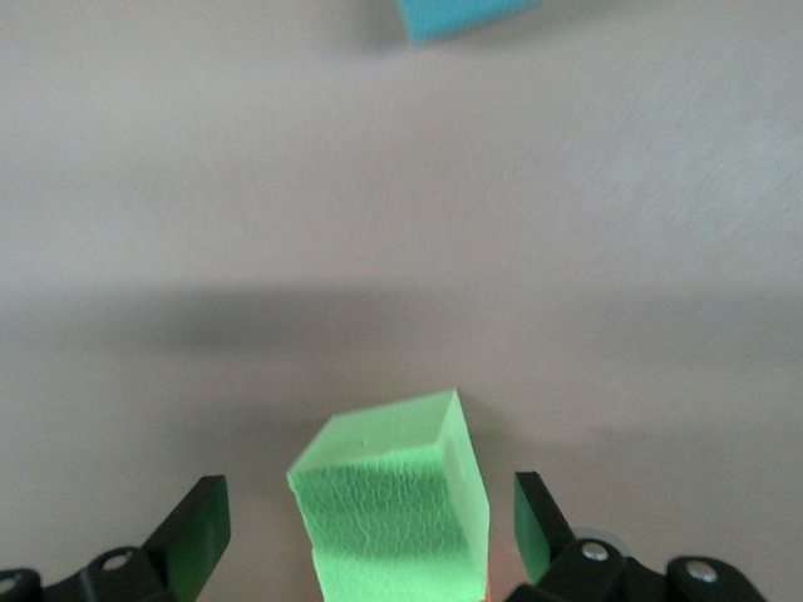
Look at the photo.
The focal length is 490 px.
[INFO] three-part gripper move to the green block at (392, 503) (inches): right by 0.3, down by 0.1, back by 0.4
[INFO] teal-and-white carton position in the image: No teal-and-white carton visible
